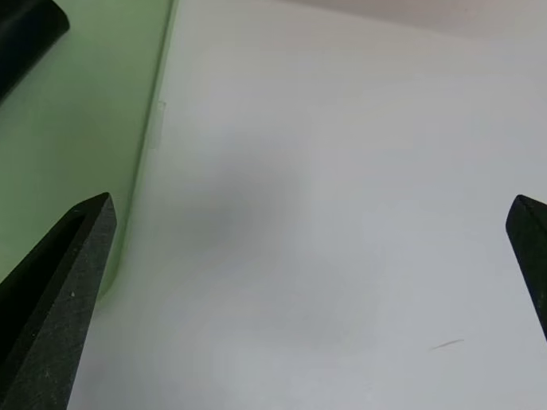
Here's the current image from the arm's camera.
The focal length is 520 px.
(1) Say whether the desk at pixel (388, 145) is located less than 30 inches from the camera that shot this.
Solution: Yes.
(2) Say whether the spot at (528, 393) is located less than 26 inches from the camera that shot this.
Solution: Yes.
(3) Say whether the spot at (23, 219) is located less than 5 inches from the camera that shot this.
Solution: No.
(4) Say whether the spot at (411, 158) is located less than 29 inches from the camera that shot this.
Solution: Yes.
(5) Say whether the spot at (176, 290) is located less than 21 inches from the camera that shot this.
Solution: Yes.
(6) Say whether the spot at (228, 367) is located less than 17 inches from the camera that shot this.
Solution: Yes.
